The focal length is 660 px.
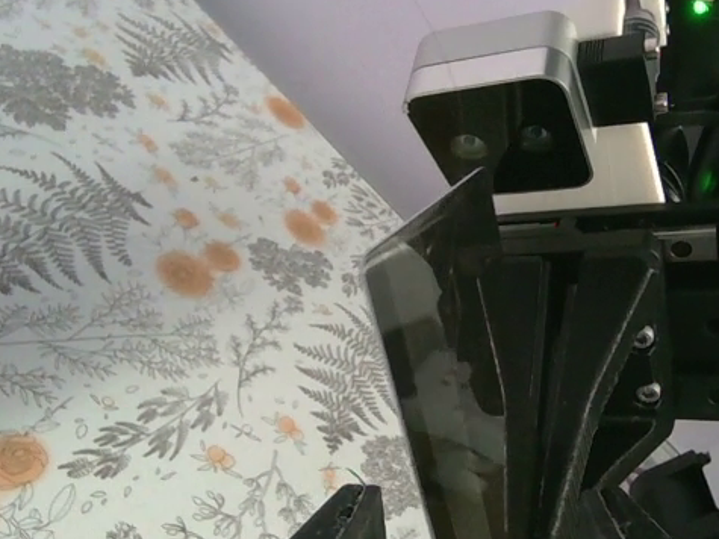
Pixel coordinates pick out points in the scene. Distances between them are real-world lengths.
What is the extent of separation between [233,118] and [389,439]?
1.130 ft

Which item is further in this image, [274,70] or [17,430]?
[274,70]

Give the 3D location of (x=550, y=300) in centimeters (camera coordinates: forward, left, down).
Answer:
(17.3, -5.2, 0.8)

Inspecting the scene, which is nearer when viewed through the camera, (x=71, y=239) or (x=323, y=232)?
(x=71, y=239)

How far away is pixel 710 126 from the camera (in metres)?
0.233

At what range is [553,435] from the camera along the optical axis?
0.486 feet

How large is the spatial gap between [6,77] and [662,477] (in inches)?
21.72

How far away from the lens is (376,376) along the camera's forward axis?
0.536 metres

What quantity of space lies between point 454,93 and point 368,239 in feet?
1.653

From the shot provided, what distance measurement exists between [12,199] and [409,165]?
44.1 cm

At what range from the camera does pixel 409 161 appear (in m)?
0.782

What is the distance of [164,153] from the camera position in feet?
1.841

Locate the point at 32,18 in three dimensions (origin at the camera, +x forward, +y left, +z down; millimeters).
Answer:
(574, 255, -199)

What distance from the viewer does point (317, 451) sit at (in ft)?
1.486

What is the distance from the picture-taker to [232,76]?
703mm

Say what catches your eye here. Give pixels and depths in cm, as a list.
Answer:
- card (441, 406): 10.5 cm

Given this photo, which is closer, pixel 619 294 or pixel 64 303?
pixel 619 294

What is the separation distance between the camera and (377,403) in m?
0.517
